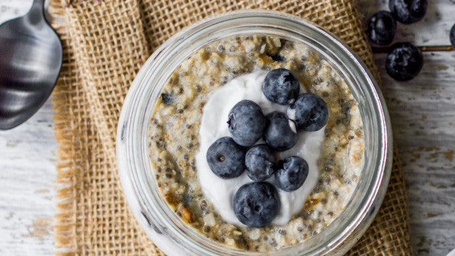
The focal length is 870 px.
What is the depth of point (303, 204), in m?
0.293
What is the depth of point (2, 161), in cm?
35.9
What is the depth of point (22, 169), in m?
0.359
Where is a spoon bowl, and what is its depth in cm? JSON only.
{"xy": [17, 70], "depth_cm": 34.5}
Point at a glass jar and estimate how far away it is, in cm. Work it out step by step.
Position in the image: (202, 245)
Edges: (121, 118), (382, 196)
Apparent size = √((382 - 121)² + (196 - 118)²) = 272 px
Real size ≈ 9.4 cm
Distance from the camera = focal length × real size / apparent size = 870 × 9.4 / 272 = 30.1 cm
